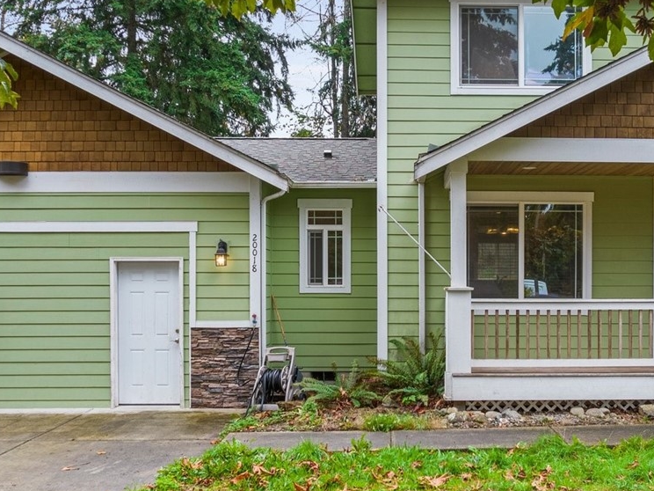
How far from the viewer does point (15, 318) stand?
10299mm

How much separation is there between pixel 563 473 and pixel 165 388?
6187 mm

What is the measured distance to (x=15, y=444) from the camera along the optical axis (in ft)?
25.7

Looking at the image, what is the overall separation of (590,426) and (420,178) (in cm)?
376

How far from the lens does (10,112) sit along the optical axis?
1020cm

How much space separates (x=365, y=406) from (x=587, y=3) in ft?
21.8

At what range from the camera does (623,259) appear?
9.45 meters

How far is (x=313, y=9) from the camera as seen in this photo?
2364 centimetres

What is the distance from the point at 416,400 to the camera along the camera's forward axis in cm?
848

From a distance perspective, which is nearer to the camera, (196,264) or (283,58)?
(196,264)

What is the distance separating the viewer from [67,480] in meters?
6.25

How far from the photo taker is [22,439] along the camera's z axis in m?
8.11

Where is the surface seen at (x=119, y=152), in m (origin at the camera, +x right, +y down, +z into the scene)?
(-2.77, -1.23, 10.13)

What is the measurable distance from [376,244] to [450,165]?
9.12 feet

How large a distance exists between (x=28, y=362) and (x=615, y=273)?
27.9 feet

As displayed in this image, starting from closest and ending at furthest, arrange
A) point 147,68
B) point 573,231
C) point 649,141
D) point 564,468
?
1. point 564,468
2. point 649,141
3. point 573,231
4. point 147,68

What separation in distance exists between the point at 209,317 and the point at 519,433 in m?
4.79

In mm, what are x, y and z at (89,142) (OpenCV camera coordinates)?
(-3165, -1371, 10156)

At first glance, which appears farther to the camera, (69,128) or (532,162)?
(69,128)

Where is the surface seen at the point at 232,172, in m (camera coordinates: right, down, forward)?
(-1.23, -0.99, 9.93)

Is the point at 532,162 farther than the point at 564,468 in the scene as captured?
Yes

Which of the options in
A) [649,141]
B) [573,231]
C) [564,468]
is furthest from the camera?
[573,231]

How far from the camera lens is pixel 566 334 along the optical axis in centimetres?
828
